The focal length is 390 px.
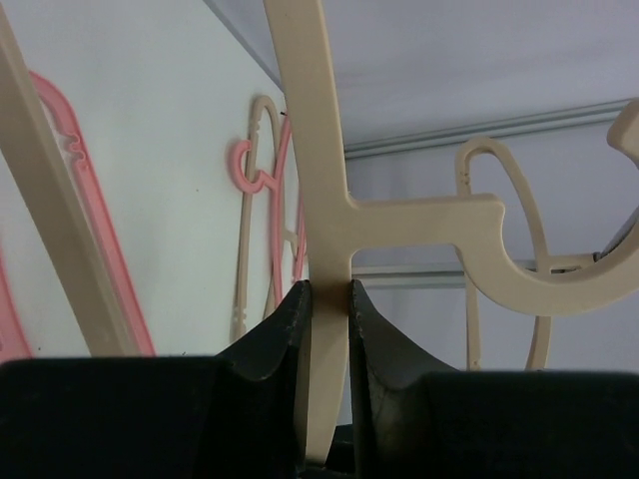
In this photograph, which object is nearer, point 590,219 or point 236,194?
point 236,194

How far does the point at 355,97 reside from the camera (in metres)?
0.76

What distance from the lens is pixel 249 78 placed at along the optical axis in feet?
1.99

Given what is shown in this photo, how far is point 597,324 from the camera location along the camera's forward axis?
26.94 inches

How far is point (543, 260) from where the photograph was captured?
0.53 metres

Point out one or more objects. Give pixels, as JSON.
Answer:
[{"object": "beige hanger", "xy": [321, 150]}]

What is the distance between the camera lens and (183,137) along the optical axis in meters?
0.47

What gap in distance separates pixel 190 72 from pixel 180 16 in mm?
66

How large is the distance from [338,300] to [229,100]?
0.49m

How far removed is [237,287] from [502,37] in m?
0.55

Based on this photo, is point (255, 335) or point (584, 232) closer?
point (255, 335)

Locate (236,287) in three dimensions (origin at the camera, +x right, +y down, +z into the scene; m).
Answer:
(-0.124, 0.067, 0.545)

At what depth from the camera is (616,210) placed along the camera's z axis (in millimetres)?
719

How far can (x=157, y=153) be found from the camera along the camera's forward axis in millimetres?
430

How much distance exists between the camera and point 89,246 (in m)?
0.15

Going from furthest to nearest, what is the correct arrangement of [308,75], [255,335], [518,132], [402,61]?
[518,132] → [402,61] → [308,75] → [255,335]

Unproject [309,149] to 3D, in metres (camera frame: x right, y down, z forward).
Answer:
(-0.005, -0.029, 0.124)

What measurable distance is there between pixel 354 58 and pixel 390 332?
0.66 metres
